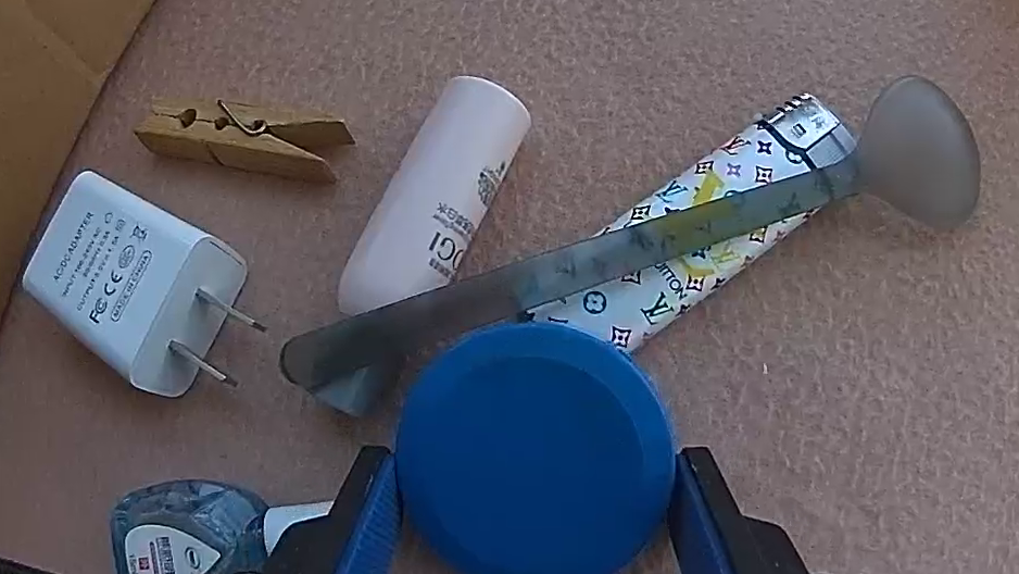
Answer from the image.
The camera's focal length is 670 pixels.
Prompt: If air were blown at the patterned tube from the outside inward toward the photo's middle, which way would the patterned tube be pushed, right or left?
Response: left

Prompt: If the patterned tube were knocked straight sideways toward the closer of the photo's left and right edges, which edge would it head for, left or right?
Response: right

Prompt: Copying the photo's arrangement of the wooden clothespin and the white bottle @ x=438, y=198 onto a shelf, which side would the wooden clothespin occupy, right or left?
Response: left

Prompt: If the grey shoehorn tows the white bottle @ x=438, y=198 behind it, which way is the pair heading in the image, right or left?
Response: right

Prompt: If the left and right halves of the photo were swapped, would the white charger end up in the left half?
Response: no

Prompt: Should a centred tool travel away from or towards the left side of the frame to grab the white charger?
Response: towards

